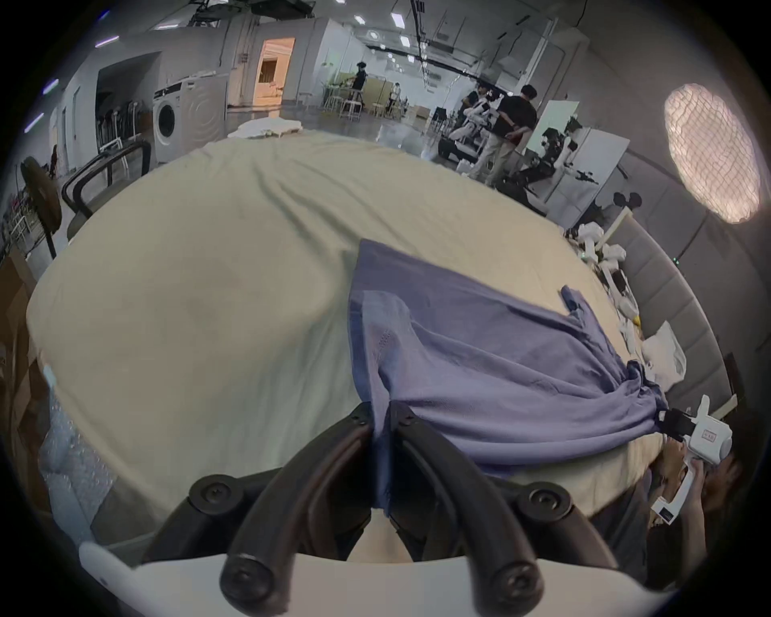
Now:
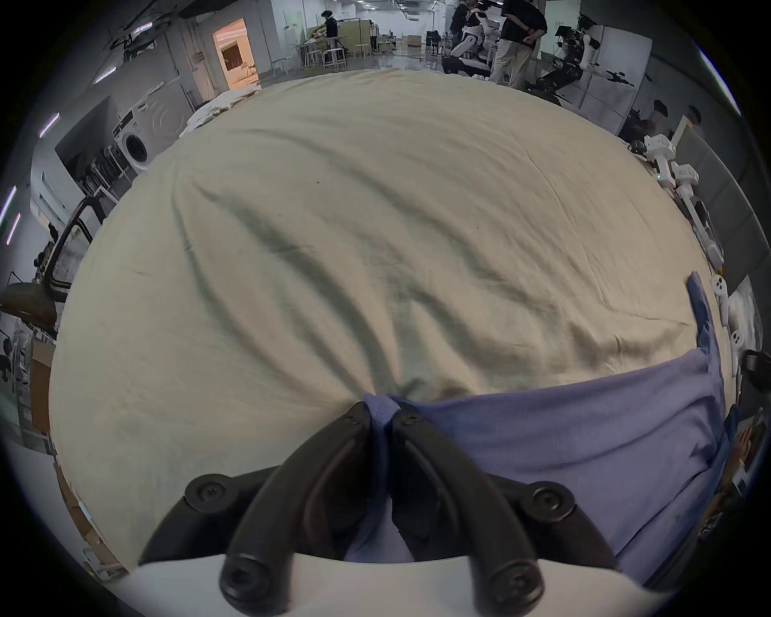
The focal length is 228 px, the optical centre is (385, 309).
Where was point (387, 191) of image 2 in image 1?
[391, 227]
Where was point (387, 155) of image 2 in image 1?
[391, 212]
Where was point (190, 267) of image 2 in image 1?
[294, 224]
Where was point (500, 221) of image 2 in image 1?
[434, 247]
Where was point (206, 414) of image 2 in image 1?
[305, 275]
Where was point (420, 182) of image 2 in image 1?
[404, 227]
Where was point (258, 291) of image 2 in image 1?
[338, 243]
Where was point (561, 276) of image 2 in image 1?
[456, 270]
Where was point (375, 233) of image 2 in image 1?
[385, 239]
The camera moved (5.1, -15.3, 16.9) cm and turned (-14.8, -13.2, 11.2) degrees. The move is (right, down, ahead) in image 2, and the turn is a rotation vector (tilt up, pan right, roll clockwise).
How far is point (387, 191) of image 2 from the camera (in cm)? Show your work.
In image 1: (391, 227)
Lens distortion: too large to triangulate
Depth by eye: about 14.8 cm
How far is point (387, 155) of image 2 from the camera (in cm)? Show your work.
In image 1: (391, 212)
Lens distortion: too large to triangulate
Depth by eye: about 17.0 cm
